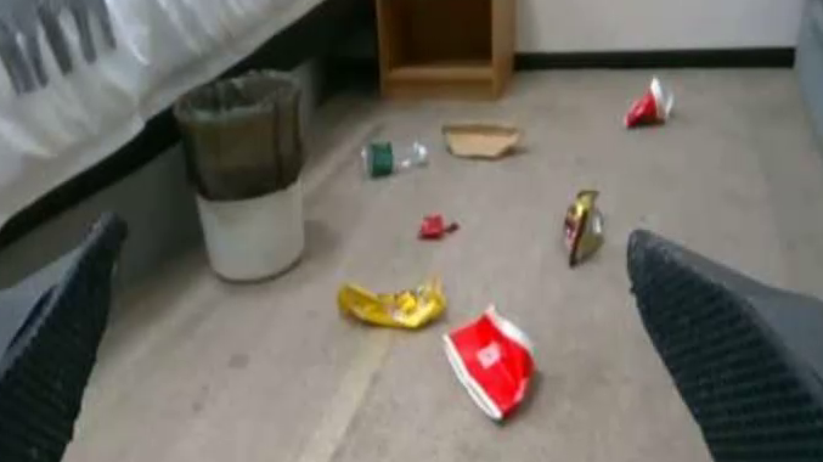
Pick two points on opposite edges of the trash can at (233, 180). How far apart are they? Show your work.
Physical size ≈ 19.8 cm
Edge pixels: (195, 189), (302, 166)
Size in pixels = sqrt((302 - 195)^2 + (189 - 166)^2) = 109 px
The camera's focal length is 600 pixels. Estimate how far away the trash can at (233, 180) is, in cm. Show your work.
Depth = focal length * physical size / size in pixels = 600 * 19.8 / 109 = 109.0 cm
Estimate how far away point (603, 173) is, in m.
1.35
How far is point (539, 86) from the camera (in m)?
1.92
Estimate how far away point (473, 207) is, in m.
1.30
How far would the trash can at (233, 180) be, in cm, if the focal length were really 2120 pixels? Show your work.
Depth = focal length * physical size / size in pixels = 2120 * 19.8 / 109 = 385.1 cm
